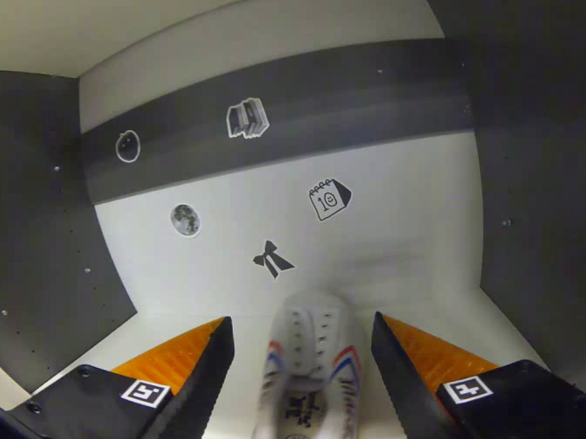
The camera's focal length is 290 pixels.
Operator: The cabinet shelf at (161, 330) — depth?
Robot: 32.0 cm.
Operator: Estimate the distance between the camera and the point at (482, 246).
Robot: 25.9 cm.
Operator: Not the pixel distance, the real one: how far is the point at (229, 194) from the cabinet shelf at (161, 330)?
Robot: 23.8 cm.
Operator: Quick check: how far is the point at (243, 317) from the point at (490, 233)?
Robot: 31.3 cm.
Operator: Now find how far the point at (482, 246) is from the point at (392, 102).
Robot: 20.5 cm.
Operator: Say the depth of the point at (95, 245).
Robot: 32.6 cm.
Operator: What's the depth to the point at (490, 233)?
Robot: 23.8 cm.
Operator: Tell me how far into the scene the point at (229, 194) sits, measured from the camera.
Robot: 28.6 cm.
